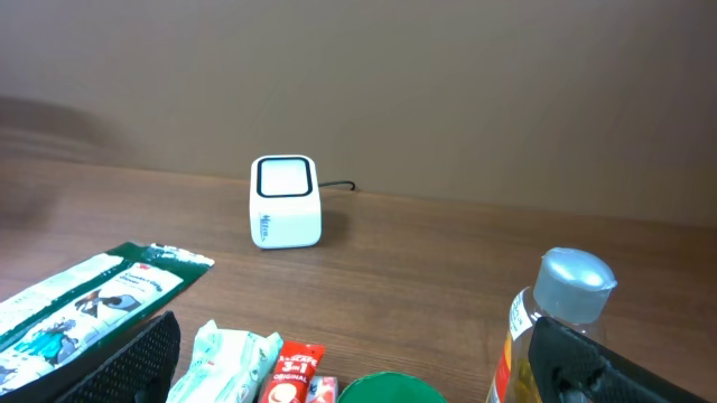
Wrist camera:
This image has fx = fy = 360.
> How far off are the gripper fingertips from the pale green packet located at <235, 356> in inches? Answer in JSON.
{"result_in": 8.3}
